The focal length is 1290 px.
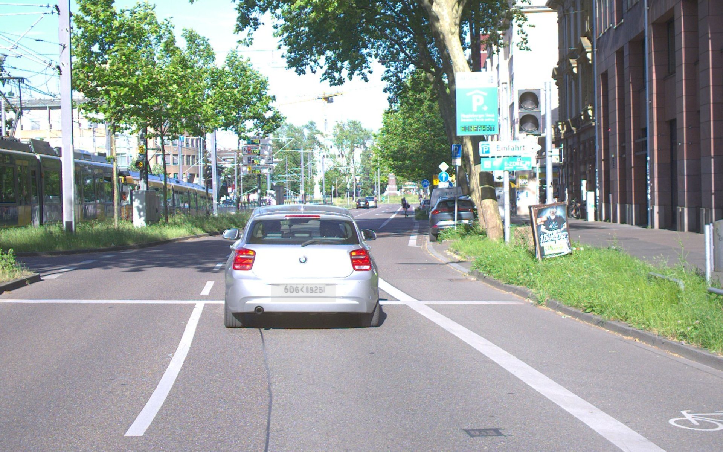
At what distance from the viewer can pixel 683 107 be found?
1773 inches

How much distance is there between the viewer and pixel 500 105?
3080cm

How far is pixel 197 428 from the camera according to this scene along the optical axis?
8576 mm

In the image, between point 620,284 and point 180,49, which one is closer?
point 620,284

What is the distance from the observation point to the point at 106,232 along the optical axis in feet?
125

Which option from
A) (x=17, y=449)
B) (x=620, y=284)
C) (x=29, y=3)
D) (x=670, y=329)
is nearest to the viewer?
(x=17, y=449)

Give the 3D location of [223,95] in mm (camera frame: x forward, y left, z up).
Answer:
(59616, 6243, 5756)

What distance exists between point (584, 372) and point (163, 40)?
136ft

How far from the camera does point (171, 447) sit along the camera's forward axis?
26.3 feet

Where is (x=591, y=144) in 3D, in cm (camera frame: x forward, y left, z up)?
(7047, -1271, 418)

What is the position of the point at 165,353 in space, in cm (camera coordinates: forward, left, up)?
(1259, 189, -128)

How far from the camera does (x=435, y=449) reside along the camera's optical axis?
8023 millimetres

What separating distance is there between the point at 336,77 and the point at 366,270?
41844mm

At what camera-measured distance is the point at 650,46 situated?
2042 inches

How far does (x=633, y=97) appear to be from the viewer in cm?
5570

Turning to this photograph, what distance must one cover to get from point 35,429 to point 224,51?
5225 cm

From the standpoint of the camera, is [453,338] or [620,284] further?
[620,284]

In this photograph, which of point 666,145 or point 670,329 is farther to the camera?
point 666,145

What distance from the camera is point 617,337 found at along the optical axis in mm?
14084

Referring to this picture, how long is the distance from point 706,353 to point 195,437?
5.62 meters

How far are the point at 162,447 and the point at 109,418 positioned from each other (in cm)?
102

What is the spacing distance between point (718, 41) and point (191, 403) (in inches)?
1203

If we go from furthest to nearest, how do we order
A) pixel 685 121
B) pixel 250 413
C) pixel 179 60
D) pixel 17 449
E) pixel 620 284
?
pixel 179 60 → pixel 685 121 → pixel 620 284 → pixel 250 413 → pixel 17 449
